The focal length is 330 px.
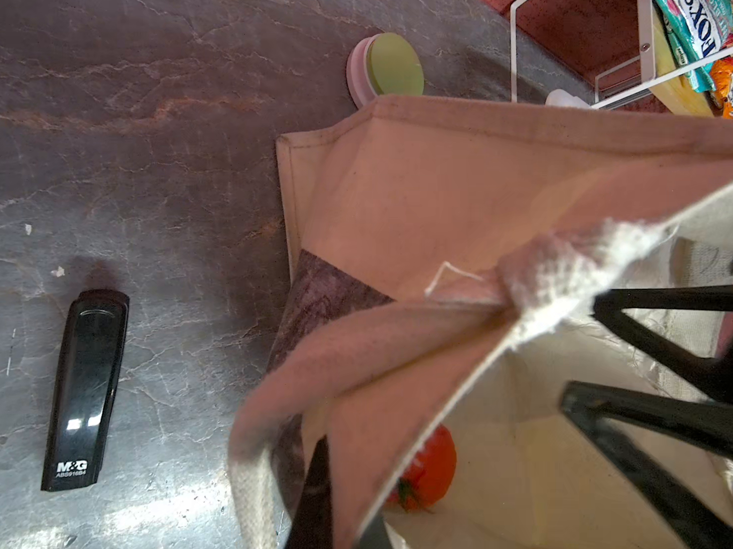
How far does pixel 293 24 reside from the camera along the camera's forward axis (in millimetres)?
305

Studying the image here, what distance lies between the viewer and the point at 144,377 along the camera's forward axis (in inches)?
8.72

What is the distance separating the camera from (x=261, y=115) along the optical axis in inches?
11.11

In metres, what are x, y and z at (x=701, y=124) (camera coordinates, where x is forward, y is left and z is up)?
(0.087, -0.080, 0.034)

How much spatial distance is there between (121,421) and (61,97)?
20.5 centimetres

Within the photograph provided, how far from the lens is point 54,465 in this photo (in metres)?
0.17

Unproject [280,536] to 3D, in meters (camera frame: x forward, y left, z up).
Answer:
(0.231, 0.060, -0.168)

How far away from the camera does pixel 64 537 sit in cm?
19.3

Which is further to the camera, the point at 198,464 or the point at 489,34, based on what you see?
the point at 489,34

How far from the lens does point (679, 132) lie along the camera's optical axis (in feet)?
0.30

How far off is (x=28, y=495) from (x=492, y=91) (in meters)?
0.61

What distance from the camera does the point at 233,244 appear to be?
262 millimetres

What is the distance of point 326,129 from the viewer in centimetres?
31.2

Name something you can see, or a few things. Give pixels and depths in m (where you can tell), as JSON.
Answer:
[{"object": "red tomato", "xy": [428, 467], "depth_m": 0.273}, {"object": "round green-topped disc", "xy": [393, 66], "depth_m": 0.335}, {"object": "grocery bag", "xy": [405, 201]}, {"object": "stapler", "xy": [86, 386], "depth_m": 0.175}]

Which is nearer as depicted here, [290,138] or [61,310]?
[61,310]

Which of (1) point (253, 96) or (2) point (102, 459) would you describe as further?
(1) point (253, 96)

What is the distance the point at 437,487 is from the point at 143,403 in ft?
0.75

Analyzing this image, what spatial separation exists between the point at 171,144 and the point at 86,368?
0.508 ft
